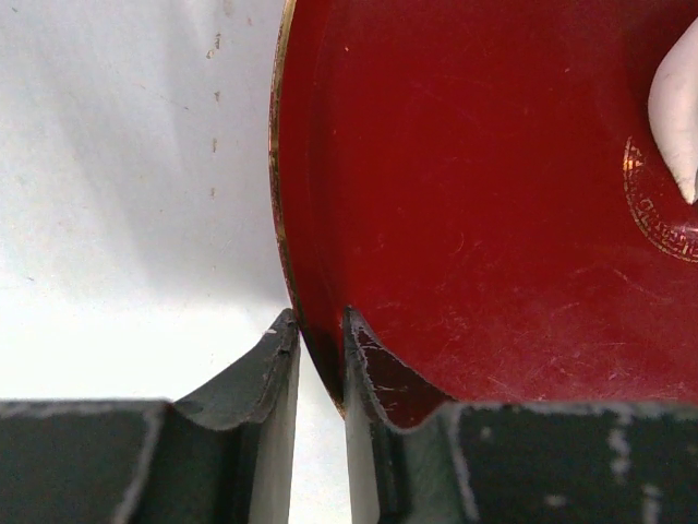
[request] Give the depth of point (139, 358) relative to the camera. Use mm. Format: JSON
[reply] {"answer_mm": 155}
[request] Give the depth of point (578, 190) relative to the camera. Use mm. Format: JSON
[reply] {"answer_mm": 160}
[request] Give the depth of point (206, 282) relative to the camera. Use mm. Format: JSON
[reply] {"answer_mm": 154}
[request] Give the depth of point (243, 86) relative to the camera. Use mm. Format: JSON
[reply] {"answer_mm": 145}
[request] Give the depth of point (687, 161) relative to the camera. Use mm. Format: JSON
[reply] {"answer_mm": 156}
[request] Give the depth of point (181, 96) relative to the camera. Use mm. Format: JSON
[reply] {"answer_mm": 144}
